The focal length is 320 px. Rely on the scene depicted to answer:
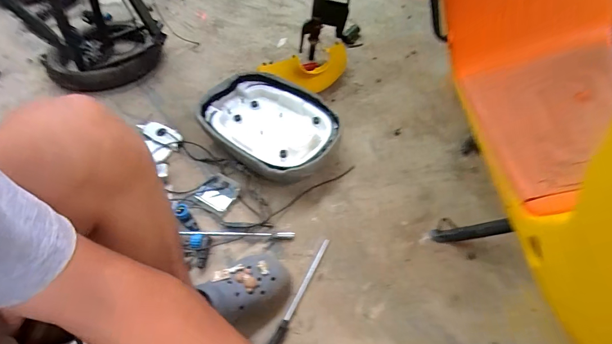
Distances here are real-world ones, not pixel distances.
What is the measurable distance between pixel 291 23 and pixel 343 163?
68.2 cm

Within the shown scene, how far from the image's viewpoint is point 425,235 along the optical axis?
2.311 feet

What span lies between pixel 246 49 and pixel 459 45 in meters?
0.685

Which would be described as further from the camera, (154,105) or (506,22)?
(154,105)

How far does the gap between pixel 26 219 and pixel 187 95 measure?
2.869 feet

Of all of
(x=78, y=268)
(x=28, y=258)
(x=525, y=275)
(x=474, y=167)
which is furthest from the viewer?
(x=474, y=167)

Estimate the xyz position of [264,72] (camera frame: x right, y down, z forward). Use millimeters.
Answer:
(-114, -270, 863)

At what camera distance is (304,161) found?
0.744 meters

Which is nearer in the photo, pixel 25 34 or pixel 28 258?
pixel 28 258

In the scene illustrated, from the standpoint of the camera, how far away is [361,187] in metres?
0.781

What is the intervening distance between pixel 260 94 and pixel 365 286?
22.04 inches

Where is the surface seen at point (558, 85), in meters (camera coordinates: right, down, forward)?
(0.454, -0.156, 0.571)

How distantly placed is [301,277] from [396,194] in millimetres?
303

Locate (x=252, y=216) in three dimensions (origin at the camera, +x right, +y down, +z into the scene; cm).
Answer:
(-12.3, 10.4, 73.6)

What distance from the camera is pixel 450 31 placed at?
0.698 meters

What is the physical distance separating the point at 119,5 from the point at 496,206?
4.822ft

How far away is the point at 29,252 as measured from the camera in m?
0.222

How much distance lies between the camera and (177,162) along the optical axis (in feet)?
2.708

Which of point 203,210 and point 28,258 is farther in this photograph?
point 203,210

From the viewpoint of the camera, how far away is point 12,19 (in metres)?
1.223

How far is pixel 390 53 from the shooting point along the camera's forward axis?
1099 mm

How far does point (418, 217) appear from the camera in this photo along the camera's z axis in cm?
73.3

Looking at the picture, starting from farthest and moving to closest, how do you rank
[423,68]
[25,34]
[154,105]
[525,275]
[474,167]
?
[25,34] → [423,68] → [154,105] → [474,167] → [525,275]
